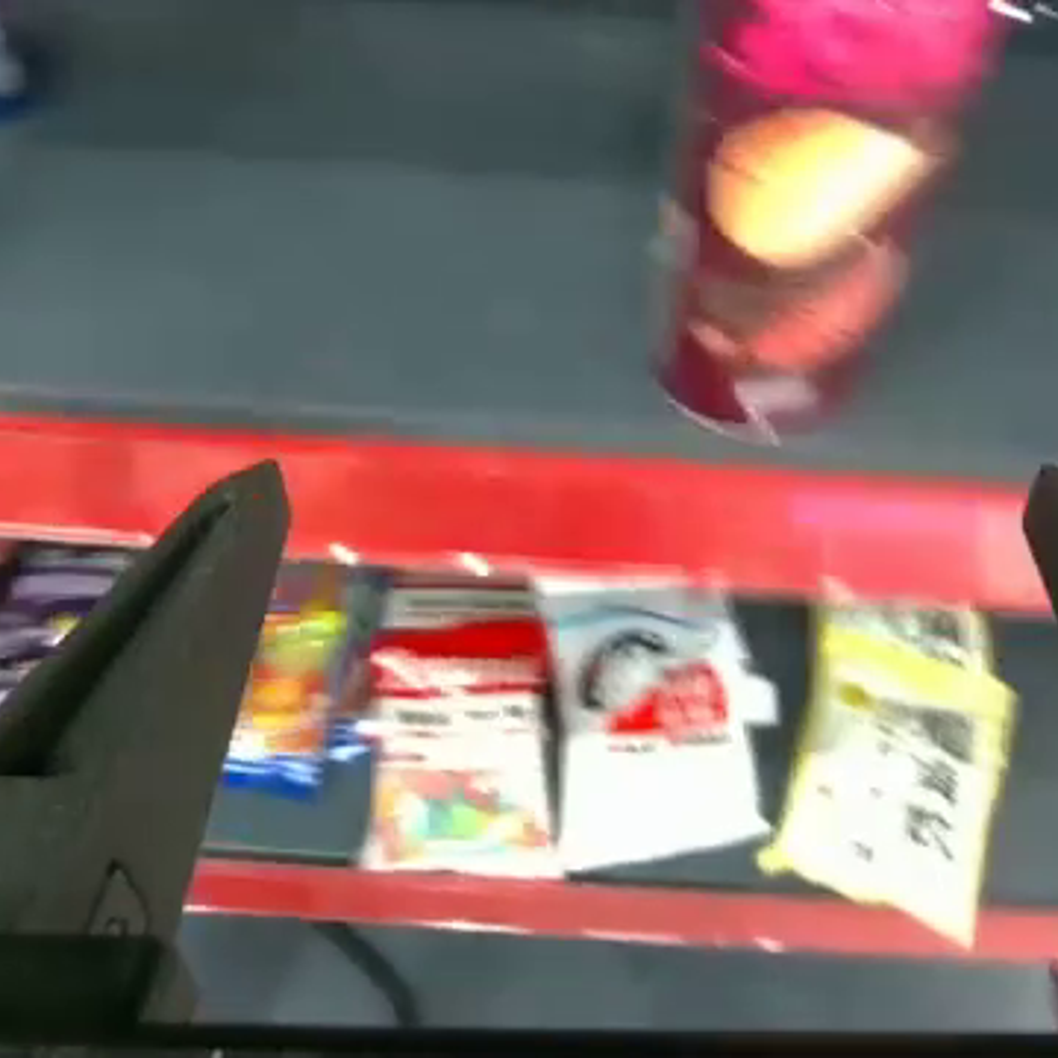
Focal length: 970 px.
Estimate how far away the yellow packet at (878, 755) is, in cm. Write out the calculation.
True size: about 13.8 cm
Endpoints: (799, 735), (1002, 787)
Apparent size = sqrt((1002 - 799)^2 + (787 - 735)^2) = 210 px
Distance from the camera = focal length * true size / apparent size = 970 * 13.8 / 210 = 63.7 cm
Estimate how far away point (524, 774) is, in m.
0.643
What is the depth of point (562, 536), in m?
0.303
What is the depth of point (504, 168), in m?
0.394
